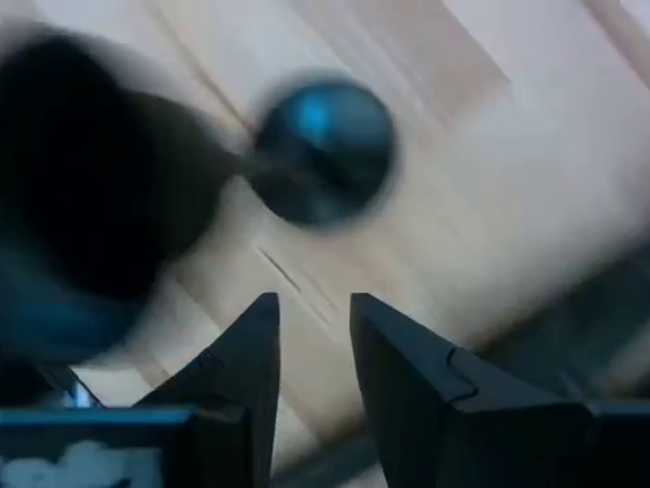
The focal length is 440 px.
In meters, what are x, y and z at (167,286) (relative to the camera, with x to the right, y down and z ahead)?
(-0.085, 0.023, 0.231)

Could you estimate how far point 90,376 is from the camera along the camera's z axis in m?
0.250

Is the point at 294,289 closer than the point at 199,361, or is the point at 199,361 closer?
the point at 199,361

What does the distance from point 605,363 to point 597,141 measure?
9.2cm

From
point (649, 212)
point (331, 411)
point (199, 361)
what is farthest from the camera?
point (331, 411)

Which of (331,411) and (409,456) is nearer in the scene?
(409,456)

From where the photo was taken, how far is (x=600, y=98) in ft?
0.595

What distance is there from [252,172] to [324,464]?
5.93 inches

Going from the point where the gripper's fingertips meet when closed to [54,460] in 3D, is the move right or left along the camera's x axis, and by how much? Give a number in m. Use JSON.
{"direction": "left", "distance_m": 0.021}

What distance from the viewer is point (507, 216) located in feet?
0.645

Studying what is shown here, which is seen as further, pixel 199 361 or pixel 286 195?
pixel 286 195

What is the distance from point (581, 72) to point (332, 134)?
0.100 m

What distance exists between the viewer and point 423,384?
7.0cm

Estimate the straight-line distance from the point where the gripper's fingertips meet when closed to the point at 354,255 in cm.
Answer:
10.3

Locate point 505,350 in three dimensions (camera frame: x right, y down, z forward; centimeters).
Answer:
(7.9, 4.7, 20.4)

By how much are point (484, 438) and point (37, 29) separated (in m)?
0.264

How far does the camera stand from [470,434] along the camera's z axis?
58 mm

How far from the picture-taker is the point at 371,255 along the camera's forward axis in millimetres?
210

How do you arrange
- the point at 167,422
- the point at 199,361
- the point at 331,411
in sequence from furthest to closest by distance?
the point at 331,411
the point at 199,361
the point at 167,422

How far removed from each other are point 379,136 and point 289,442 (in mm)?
167

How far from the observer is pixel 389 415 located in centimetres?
8.5

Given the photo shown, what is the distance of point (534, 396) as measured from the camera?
65mm

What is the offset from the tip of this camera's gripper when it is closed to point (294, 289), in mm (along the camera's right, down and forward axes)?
(-15, 4, 110)

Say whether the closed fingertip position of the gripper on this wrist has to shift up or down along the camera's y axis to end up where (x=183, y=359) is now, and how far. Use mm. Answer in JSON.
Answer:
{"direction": "down", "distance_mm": 46}

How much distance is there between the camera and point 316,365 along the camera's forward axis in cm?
22.6

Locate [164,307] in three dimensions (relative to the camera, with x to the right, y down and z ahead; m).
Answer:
(-0.088, 0.034, 0.234)

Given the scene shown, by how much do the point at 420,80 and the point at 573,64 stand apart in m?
0.057
